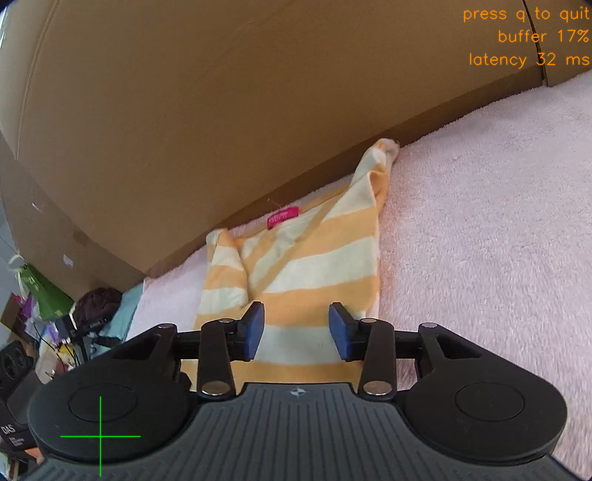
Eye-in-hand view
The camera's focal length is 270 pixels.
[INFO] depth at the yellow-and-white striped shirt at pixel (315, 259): 18 centimetres
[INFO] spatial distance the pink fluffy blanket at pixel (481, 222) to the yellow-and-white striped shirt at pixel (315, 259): 11 centimetres
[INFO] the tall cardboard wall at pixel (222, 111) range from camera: 25 centimetres
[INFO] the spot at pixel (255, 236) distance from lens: 28 centimetres
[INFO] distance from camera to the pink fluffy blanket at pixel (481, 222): 14 centimetres
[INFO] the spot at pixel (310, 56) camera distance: 19 centimetres
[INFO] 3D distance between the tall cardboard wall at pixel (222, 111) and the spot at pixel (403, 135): 18 centimetres
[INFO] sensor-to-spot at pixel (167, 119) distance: 25 centimetres
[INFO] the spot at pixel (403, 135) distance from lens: 24 centimetres
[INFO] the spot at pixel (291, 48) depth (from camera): 19 centimetres
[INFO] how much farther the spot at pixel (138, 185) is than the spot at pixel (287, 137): 6 centimetres
